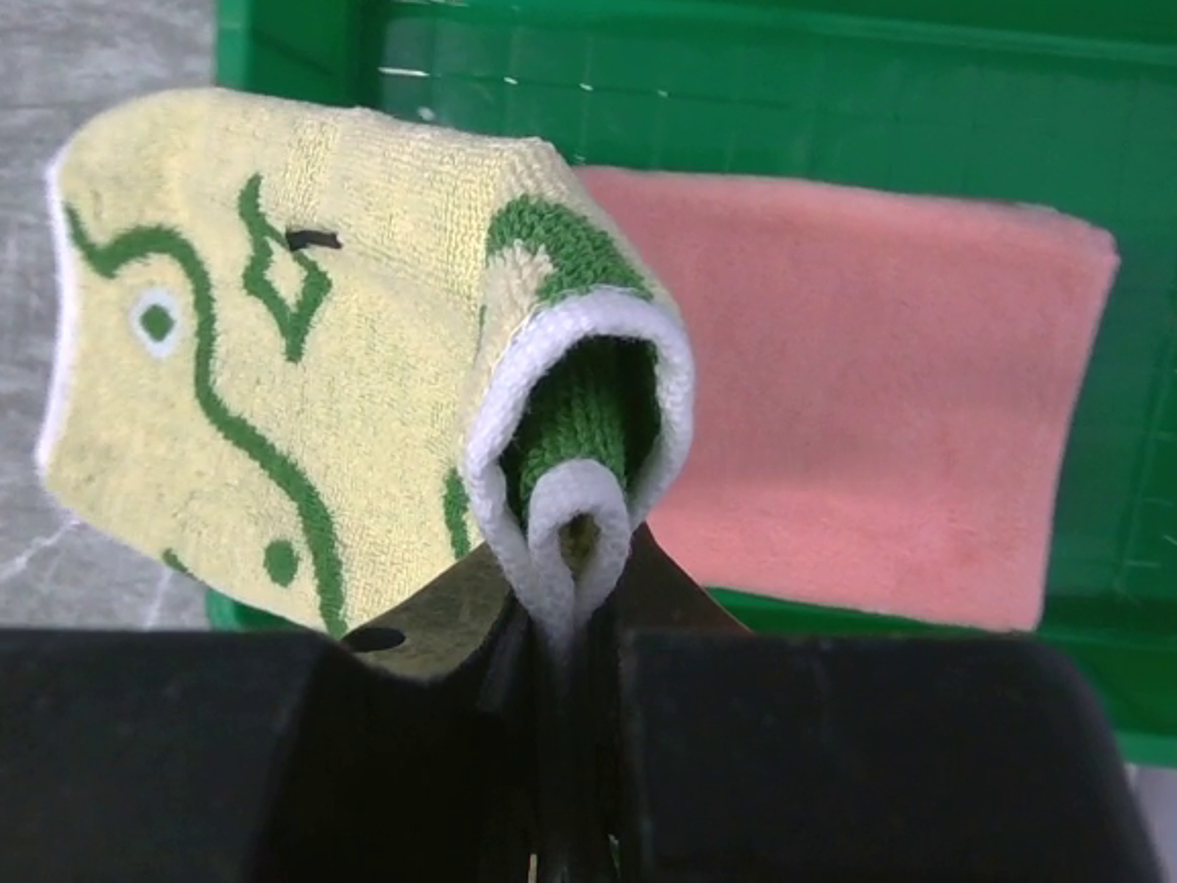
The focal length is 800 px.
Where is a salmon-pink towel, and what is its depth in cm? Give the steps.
Pixel: (894, 343)
Edge pixels: (806, 601), (853, 187)
Size in pixels = √((853 − 806)² + (601 − 187)²) = 417 px
True size ≈ 13.2 cm
Distance = focal length × true size / size in pixels = 800 × 13.2 / 417 = 25.3 cm
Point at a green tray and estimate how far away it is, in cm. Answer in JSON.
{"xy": [1004, 56], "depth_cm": 27.3}
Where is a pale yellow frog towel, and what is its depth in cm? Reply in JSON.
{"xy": [364, 343], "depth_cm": 18.7}
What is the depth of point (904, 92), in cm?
27.8
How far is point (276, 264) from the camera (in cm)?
19.5
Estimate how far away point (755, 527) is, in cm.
25.6
